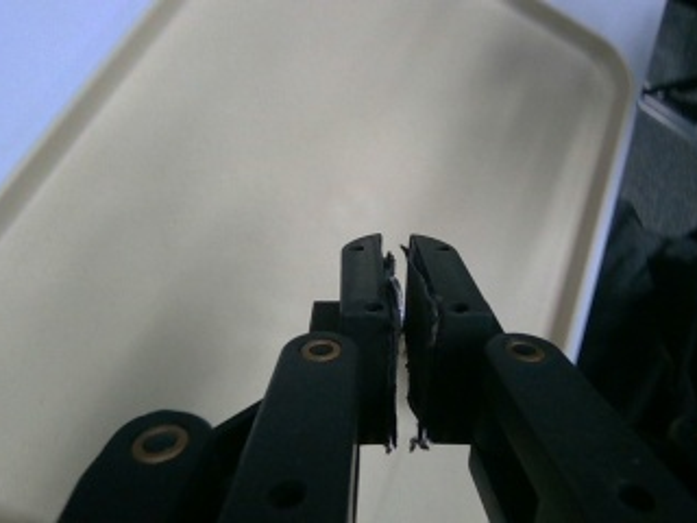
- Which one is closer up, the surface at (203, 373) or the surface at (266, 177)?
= surface at (203, 373)
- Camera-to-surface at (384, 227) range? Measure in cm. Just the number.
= 24.7
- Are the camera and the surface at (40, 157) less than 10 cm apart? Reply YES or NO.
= NO.
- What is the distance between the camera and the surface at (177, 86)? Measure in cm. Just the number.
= 23.9
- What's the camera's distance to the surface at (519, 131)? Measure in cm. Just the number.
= 28.6
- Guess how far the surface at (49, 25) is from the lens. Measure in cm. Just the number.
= 23.3
